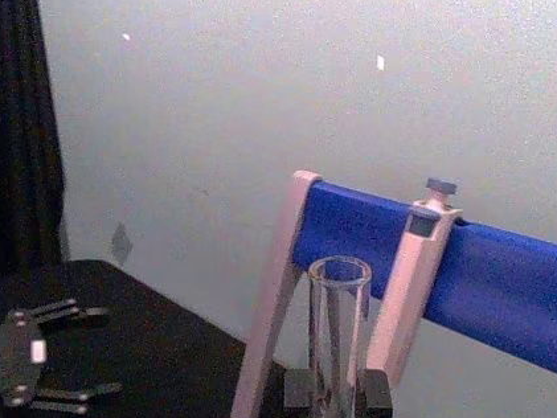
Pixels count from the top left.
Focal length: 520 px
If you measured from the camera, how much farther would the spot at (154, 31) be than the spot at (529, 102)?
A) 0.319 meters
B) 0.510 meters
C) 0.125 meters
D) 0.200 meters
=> A
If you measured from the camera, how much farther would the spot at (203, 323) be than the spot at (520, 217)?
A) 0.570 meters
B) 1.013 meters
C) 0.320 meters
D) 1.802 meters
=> C
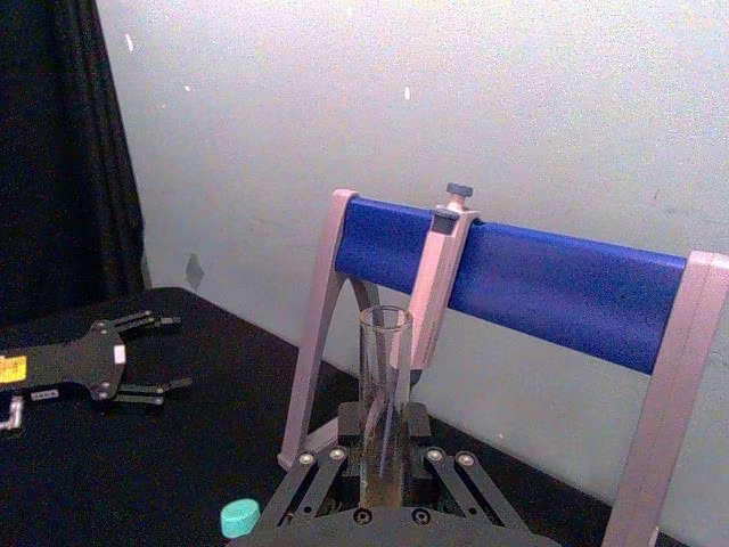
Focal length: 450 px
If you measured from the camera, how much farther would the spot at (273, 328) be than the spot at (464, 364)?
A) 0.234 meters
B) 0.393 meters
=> A
